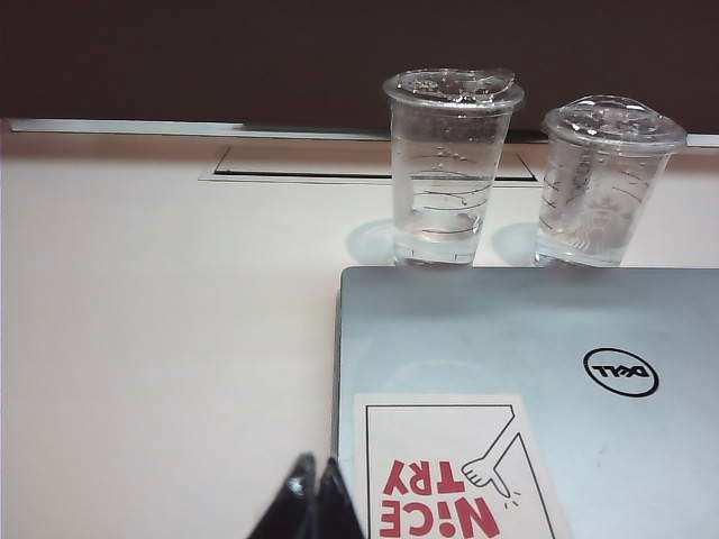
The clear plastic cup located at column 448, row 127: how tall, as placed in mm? 153mm
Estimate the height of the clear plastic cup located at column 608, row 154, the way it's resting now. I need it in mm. 132mm
